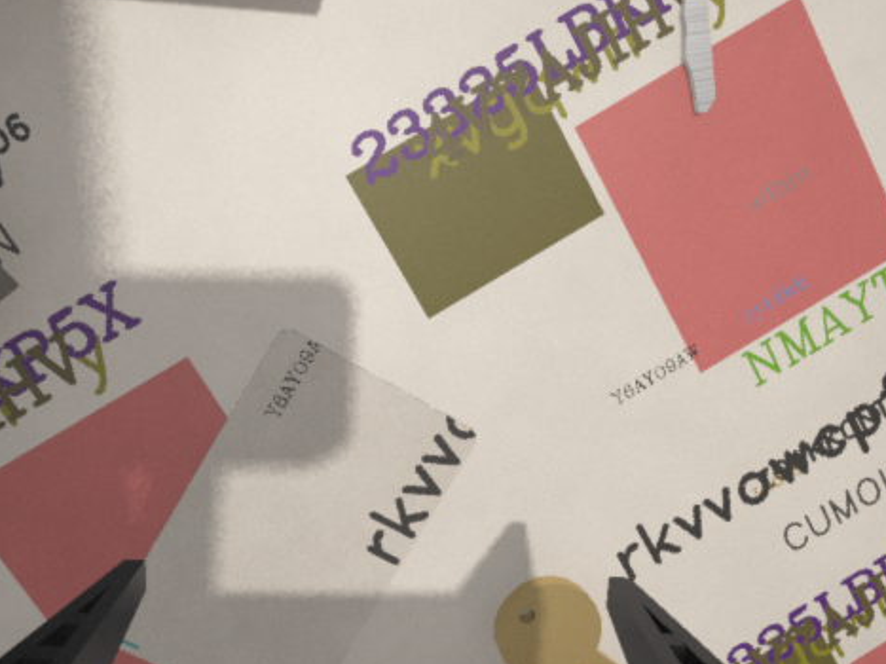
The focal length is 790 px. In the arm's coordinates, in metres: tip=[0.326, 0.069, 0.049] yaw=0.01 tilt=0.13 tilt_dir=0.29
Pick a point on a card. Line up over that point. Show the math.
Card: pixel (293, 528)
Where the gripper would land: (356, 474)
Error right in the image ≈ -0.014 m
Error up in the image ≈ -0.014 m
Image right, in the arm's axes = (cos(yaw), sin(yaw)) = (cos(0.01), sin(0.01)) = (1.000, 0.010)
Image up, in the arm's axes = (-sin(yaw), cos(yaw)) = (-0.010, 1.000)
Move = error right × image right + error up × image up = -0.014 × (1.000, 0.010) + (-0.014) × (-0.010, 1.000) = (-0.014, -0.014) m
Target = tip + move = (0.326, 0.069) + (-0.014, -0.014) = (0.312, 0.055) m
Distance to move = √((-0.014)² + (-0.014)²) = 0.01980 m
Lined up before the move (within 0.02 m)? 0.01980 < 0.02, so yes
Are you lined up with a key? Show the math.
Key: pixel (556, 636)
Where the gripper would land: (356, 474)
Error right in the image ≈ 0.052 m
Error up in the image ≈ -0.042 m
Image right, in the arm's axes = (cos(yaw), sin(yaw)) = (cos(0.01), sin(0.01)) = (1.000, 0.010)
Image up, in the arm's axes = (-sin(yaw), cos(yaw)) = (-0.010, 1.000)
Move = error right × image right + error up × image up = 0.052 × (1.000, 0.010) + (-0.042) × (-0.010, 1.000) = (0.052, -0.041) m
Target = tip + move = (0.326, 0.069) + (0.052, -0.041) = (0.378, 0.028) m
Distance to move = √(0.052² + (-0.041)²) = 0.066 m
Lined up (within 0.02 m)? 0.066 ≥ 0.02, so no
